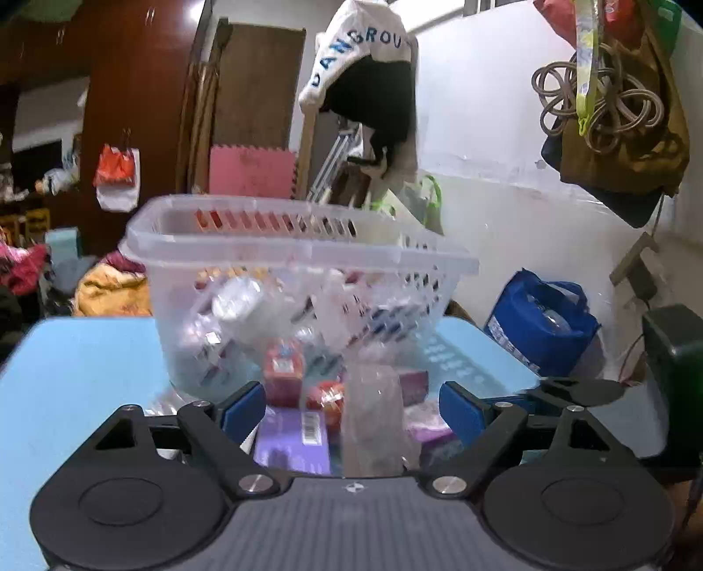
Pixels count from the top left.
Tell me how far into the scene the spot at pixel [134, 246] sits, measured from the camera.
It's roughly 15.4 centimeters from the lens.
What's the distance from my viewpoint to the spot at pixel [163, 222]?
I'd say 27.5 centimeters.
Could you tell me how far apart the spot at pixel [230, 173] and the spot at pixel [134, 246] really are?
Roughly 259.8 centimeters in a straight line.
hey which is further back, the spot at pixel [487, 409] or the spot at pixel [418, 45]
The spot at pixel [418, 45] is deeper.
